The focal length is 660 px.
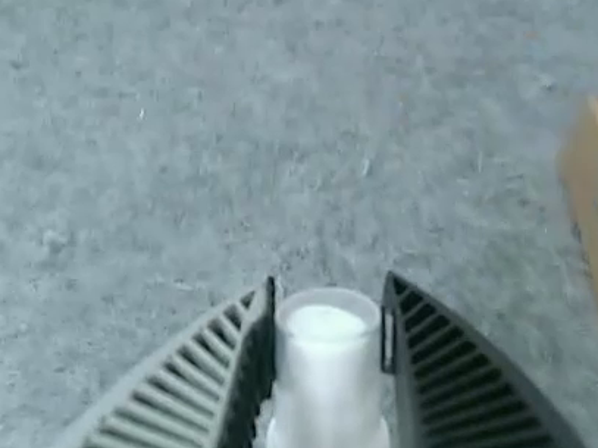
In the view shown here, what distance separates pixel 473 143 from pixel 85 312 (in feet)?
0.678

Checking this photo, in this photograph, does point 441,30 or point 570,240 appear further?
point 441,30

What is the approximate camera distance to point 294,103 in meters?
0.360

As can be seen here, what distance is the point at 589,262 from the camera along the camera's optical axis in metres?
0.301

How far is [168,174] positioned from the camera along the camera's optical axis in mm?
334

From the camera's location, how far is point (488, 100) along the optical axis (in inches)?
14.25

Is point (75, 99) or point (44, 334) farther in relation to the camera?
point (75, 99)

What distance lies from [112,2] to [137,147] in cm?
11.6

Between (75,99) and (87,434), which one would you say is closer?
(87,434)

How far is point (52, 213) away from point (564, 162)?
0.252 m

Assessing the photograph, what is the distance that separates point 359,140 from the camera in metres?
0.346

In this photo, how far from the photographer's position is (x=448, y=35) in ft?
1.284

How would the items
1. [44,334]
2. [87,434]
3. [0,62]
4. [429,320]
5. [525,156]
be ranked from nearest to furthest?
[87,434]
[429,320]
[44,334]
[525,156]
[0,62]

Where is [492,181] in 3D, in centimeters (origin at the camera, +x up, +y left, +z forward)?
(2.2, -9.9, 33.1)

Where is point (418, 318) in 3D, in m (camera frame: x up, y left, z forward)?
(-0.017, -0.021, 0.117)

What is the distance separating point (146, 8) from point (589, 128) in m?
0.262

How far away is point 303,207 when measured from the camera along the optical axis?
1.058ft

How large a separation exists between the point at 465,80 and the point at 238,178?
0.472 feet

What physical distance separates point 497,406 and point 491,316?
0.681 feet

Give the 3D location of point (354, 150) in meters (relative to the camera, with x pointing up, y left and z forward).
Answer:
(0.038, -0.029, 0.342)

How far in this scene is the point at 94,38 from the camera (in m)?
0.388

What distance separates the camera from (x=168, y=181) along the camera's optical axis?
1.089 feet

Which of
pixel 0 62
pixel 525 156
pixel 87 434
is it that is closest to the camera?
pixel 87 434
